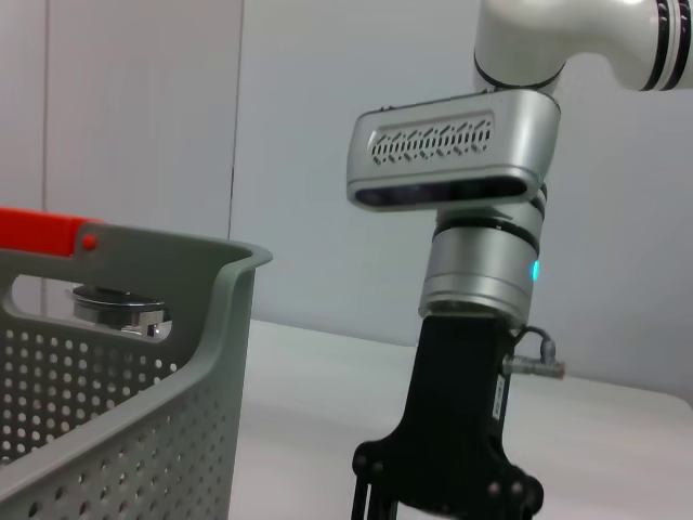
**Question:** Not the pixel distance, the real one: how far is point [667, 372] from point [158, 87] in cm?
**Answer:** 71.5 centimeters.

**Question:** Are the camera and point [292, 133] separated by more than 60 centimeters? Reply YES or NO.
**Answer:** YES.

**Question:** Tell me: point [329, 155] or point [295, 410], which is nearer the camera?
**Answer:** Point [295, 410].

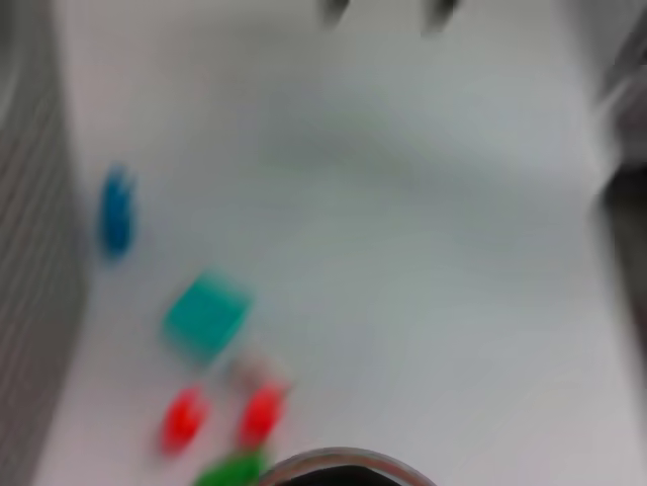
**Question:** Not the pixel distance, the real one: how far is point [215, 86] from point [137, 123] in cm?
**Answer:** 7.5 centimeters.

**Question:** Are the camera and point [137, 123] separated by more than 100 centimeters? Reply YES or NO.
**Answer:** NO.

**Question:** Tell me: point [84, 289] or point [215, 86], which is nearer the camera?
**Answer:** Point [84, 289].

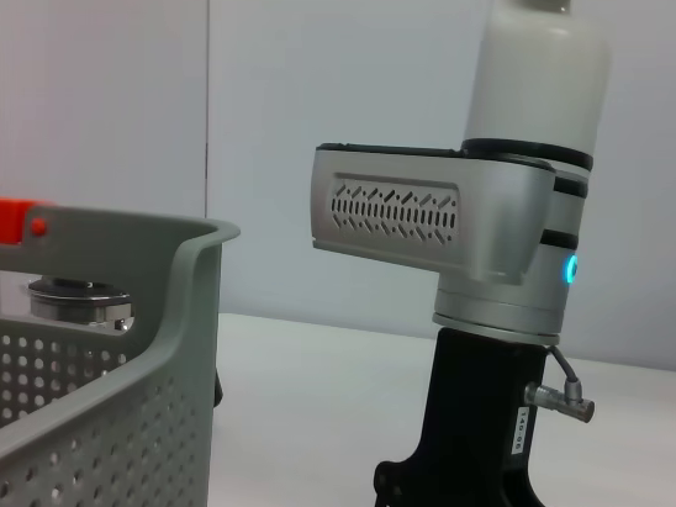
**Question:** Not the pixel distance, the real one: how far is point [33, 49] from point [181, 363] in cm?
**Answer:** 41.6 centimeters.

**Question:** Are the camera and point [58, 481] separated by more than 12 centimeters? Reply YES or NO.
**Answer:** YES.

**Question:** Tell me: point [181, 363] or point [57, 390], which is nearer the camera?
**Answer:** Point [181, 363].

